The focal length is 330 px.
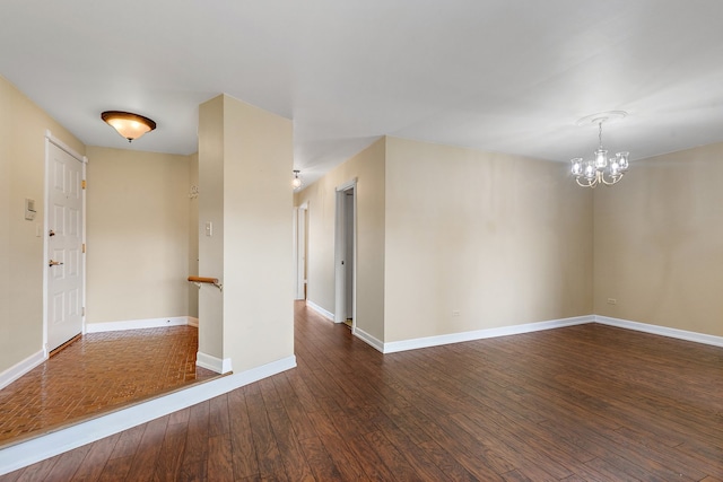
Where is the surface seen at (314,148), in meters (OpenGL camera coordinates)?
(-0.60, 1.19, -4.30)

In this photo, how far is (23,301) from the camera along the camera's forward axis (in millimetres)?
2838

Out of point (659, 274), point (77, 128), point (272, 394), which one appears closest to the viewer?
point (272, 394)

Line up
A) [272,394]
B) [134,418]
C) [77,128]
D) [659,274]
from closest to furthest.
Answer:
[134,418] → [272,394] → [77,128] → [659,274]

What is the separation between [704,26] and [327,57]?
224 cm

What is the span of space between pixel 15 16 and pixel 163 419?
8.66ft

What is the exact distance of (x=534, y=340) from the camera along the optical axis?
14.4ft

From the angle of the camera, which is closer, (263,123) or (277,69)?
(277,69)

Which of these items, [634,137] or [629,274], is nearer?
[634,137]

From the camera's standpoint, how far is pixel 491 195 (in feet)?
15.0

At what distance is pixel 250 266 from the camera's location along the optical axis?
3.03 meters

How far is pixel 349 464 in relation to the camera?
1900 mm

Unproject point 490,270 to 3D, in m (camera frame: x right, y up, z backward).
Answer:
(1.76, -0.40, -4.53)

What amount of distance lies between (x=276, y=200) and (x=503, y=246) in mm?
3171

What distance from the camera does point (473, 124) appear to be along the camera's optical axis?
11.6ft

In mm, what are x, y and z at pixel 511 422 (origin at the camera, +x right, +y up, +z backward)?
(1059, -1286, -2359)

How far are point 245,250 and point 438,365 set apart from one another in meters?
2.26

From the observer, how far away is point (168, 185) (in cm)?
459

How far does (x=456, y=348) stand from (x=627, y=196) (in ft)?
11.9

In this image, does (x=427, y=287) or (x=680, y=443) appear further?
(x=427, y=287)

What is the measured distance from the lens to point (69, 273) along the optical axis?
3781 mm

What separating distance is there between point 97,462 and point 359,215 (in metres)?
3.38

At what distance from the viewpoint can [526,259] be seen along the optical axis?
15.8ft
